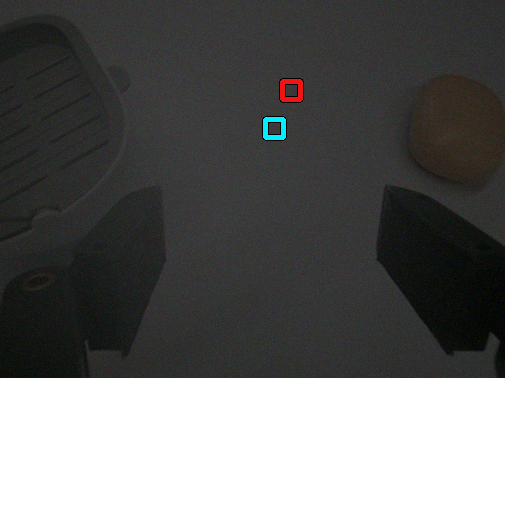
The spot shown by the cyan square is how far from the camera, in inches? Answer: I'd say 8.7 in.
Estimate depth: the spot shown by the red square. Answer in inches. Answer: Somewhere near 9.7 in.
